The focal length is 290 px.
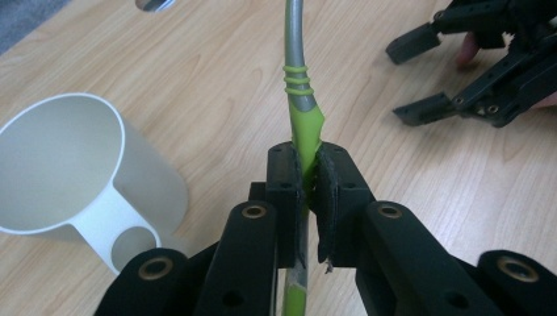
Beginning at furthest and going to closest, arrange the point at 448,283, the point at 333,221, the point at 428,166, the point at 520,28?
1. the point at 428,166
2. the point at 520,28
3. the point at 333,221
4. the point at 448,283

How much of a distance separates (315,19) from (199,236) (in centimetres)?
24.3

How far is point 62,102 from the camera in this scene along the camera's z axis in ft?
0.515

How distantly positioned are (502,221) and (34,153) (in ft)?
1.026

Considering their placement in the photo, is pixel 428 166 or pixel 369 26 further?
pixel 369 26

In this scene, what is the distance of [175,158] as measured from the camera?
24.3 centimetres

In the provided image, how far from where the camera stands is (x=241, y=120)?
0.255m

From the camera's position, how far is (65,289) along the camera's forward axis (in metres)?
0.207

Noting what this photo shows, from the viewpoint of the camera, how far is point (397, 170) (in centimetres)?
22.8

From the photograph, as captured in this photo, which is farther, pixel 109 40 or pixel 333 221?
pixel 109 40

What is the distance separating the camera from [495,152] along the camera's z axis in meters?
0.230

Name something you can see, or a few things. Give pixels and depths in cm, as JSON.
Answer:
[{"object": "cup", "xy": [72, 171], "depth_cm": 19.0}, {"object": "toothbrush", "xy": [302, 121], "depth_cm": 9.3}]

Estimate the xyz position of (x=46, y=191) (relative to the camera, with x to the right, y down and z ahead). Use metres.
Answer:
(-0.141, 0.020, 0.172)

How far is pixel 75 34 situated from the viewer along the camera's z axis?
0.313 metres

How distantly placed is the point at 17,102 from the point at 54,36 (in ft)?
0.289

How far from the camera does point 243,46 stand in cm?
28.9

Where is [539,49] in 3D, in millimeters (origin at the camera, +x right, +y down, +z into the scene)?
(161, -67, 175)

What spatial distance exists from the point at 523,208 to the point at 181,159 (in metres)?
0.269
